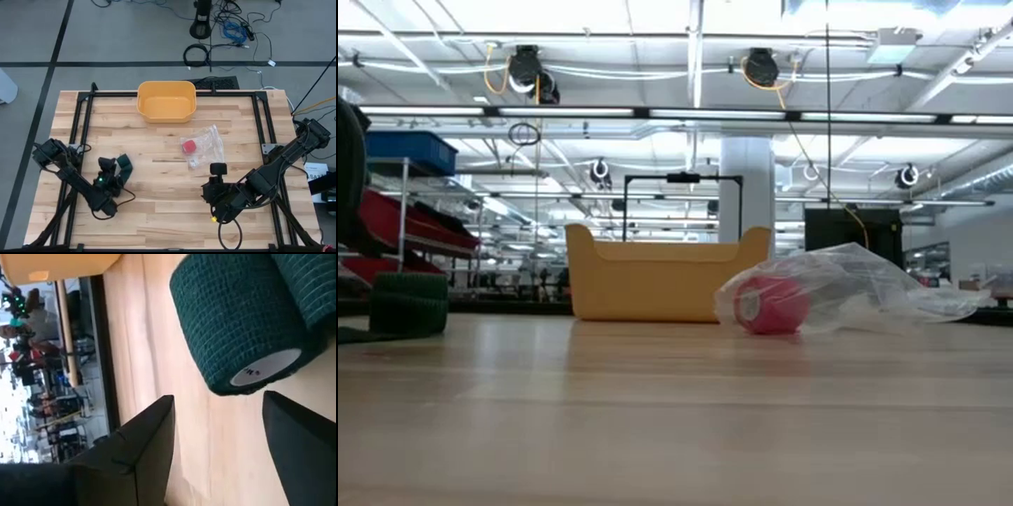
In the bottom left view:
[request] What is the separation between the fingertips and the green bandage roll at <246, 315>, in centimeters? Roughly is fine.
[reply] The green bandage roll at <246, 315> is 4 centimeters away.
